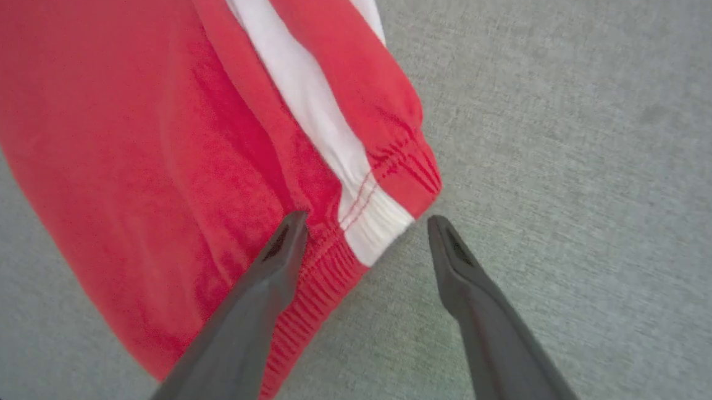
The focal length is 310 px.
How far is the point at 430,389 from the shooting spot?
0.375 ft

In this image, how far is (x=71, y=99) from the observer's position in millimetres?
136

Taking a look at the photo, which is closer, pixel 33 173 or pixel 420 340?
pixel 420 340

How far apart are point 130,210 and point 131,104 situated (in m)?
0.048

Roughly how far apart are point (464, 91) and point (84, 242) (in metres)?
0.178

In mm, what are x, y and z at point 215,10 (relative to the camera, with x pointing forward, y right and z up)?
(126, -60, 81)

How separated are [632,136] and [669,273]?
2.07 inches

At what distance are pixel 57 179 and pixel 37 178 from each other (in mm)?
11

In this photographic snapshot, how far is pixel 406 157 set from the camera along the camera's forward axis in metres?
0.112

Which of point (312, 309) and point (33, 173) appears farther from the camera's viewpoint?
point (33, 173)

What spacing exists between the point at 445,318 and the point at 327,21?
0.121 metres

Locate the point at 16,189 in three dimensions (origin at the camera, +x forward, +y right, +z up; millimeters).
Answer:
(143, -169, 5)

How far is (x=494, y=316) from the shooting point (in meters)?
0.070

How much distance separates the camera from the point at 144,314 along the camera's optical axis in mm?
127

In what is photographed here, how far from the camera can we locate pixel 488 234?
0.115 m

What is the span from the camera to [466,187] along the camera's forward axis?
11.7 centimetres

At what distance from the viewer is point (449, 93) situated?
12.2cm

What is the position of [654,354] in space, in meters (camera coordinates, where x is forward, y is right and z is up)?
(0.107, 0.108, -0.056)

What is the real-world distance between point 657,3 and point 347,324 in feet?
0.609

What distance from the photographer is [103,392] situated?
0.435 ft
